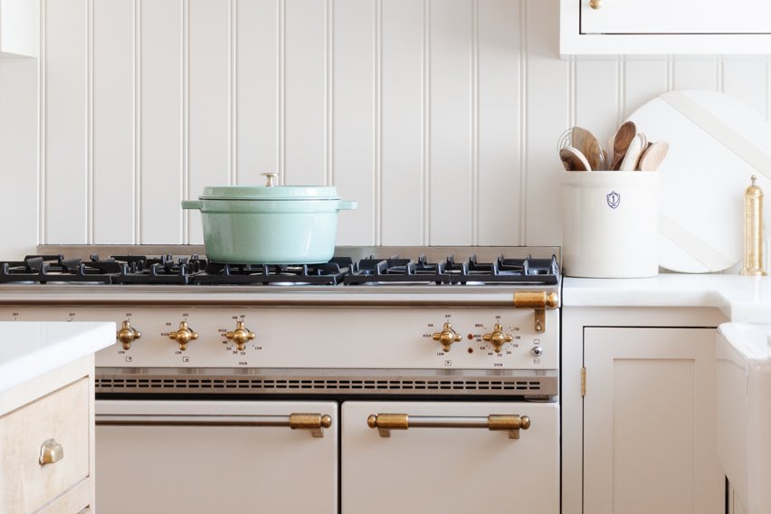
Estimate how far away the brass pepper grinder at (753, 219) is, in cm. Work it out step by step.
Opposite edges: (753, 176), (753, 275)
Actual span ≈ 21.8 cm
Span in pixels = 275 - 176 = 99 px
Focal length ≈ 1380 px
Distance = focal length · actual span / span in pixels = 1380 · 21.8 / 99 = 303.9 cm
